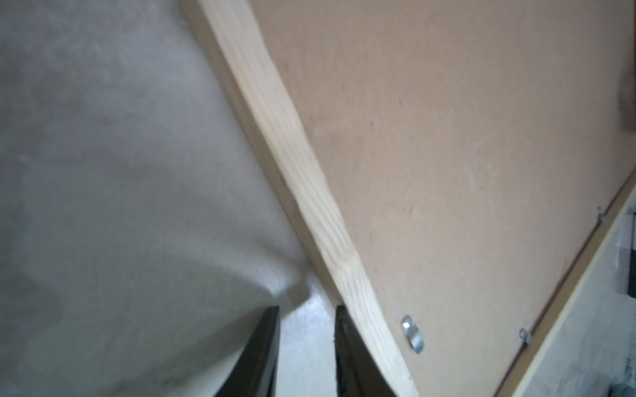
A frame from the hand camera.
gripper-frame offset to the small metal clip at (409, 328): 6.0 cm right, 3.4 cm down, 1.8 cm forward
jaw tip to the wood strip at (334, 258) distance: 2.7 cm
